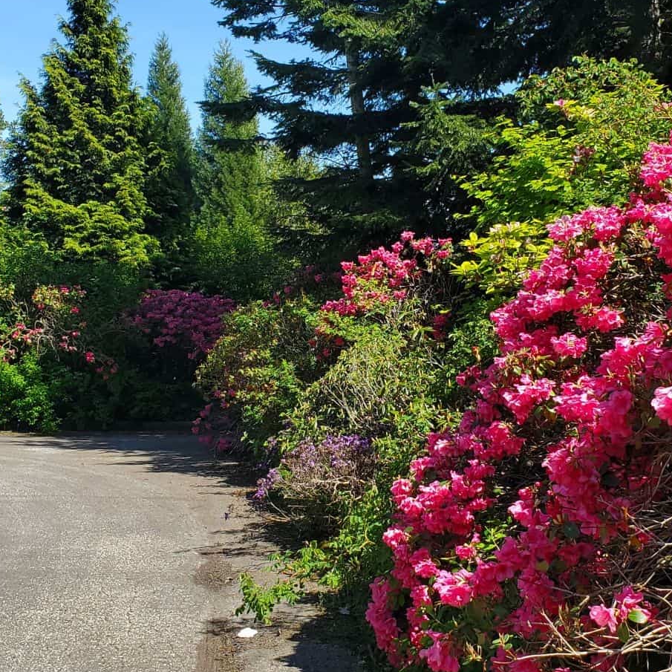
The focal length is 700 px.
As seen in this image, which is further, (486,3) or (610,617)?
(486,3)

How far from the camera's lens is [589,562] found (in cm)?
244

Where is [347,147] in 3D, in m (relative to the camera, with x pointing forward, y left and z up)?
(13.11, -0.21, 3.54)

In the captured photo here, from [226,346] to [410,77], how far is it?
5.41 metres

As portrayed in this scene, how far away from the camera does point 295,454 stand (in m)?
5.91

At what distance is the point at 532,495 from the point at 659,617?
0.73 metres

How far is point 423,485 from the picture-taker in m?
3.49

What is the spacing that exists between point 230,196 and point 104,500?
24.9 metres

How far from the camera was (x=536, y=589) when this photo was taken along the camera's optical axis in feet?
7.92

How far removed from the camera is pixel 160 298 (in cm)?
1628

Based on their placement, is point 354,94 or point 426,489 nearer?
point 426,489

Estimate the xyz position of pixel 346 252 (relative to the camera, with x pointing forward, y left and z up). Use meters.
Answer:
(11.52, -0.17, 1.37)

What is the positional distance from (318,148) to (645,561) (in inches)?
460

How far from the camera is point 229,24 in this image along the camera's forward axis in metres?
14.4

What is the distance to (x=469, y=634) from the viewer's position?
106 inches

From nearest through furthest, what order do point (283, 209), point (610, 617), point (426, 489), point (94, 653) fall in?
point (610, 617) < point (426, 489) < point (94, 653) < point (283, 209)

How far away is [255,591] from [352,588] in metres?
0.74

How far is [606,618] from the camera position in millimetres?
2041

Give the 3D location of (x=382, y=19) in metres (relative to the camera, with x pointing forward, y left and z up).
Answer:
(11.78, -0.79, 5.33)

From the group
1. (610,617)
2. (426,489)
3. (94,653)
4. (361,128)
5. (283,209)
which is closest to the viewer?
(610,617)

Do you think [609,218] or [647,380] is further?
[609,218]

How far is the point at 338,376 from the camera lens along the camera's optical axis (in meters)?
6.16

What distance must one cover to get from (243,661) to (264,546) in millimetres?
2339
